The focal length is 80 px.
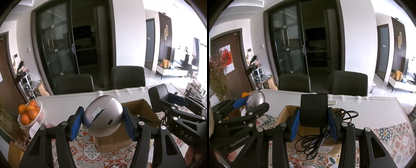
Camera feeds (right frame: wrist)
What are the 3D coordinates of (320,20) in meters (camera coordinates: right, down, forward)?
(0.222, -2.225, 1.880)

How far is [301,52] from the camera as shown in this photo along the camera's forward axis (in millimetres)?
1404

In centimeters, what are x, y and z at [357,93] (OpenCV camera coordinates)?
(42.3, 4.2, 69.4)

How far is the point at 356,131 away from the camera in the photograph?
0.215 ft

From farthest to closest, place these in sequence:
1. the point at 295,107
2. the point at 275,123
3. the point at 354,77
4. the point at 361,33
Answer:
the point at 361,33 → the point at 354,77 → the point at 275,123 → the point at 295,107

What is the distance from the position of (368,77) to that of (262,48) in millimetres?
2336

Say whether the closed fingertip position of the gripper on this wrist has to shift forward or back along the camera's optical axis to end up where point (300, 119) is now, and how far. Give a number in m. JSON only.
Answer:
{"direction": "back", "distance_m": 0.022}

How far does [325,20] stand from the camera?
1.088 meters

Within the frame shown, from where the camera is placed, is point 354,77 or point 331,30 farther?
point 331,30

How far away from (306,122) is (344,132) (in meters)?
0.057

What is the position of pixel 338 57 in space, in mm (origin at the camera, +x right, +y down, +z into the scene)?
(476, -604, 1390)

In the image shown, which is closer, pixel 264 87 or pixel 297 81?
pixel 297 81

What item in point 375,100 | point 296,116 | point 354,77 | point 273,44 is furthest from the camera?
point 273,44

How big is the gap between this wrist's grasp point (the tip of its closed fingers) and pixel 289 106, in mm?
226

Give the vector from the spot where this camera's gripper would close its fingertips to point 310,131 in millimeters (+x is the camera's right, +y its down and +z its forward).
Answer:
(-16, 173, 228)

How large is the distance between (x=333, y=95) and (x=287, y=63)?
4.587 feet

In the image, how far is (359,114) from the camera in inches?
16.43

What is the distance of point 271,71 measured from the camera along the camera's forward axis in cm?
170.0

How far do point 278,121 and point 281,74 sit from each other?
1.733 m

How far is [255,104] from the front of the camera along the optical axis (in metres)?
0.120

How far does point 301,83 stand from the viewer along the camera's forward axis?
70.9 cm

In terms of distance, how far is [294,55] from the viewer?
1485mm

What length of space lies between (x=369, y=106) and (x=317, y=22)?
108.84 inches

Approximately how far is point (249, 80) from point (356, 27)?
102.40 inches

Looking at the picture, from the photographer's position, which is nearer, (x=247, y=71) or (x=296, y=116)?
(x=296, y=116)

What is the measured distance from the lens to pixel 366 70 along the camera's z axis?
1.181 meters

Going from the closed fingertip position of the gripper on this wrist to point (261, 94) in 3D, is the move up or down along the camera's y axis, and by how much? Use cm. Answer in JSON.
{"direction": "up", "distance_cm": 2.5}
